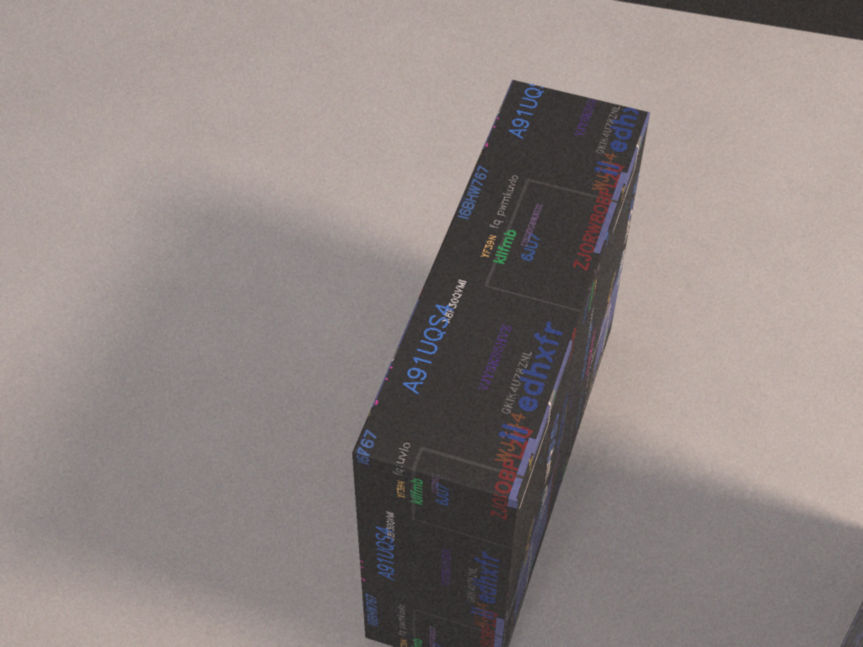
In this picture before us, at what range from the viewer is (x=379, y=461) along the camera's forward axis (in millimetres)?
499

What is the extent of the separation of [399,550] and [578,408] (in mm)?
137

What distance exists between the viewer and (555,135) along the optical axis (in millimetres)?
591

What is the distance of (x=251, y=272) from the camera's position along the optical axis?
74.5 cm

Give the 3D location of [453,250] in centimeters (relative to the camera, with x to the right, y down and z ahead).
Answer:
(0.9, -2.8, 55.4)

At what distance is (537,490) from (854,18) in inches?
64.69

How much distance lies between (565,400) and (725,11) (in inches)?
61.83

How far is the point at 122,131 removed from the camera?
0.804 m

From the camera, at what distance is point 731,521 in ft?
2.167

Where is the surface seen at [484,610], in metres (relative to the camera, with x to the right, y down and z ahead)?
(0.021, 0.112, 0.565)

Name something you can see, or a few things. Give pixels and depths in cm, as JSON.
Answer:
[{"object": "box", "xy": [495, 373], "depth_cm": 52.0}]

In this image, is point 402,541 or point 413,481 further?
point 402,541

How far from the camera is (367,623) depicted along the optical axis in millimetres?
612

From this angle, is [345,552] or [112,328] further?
[112,328]

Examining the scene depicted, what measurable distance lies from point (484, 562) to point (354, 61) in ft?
1.295

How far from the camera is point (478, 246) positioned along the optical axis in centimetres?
55.6

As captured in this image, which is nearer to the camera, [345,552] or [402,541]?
[402,541]

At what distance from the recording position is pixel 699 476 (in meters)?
0.674
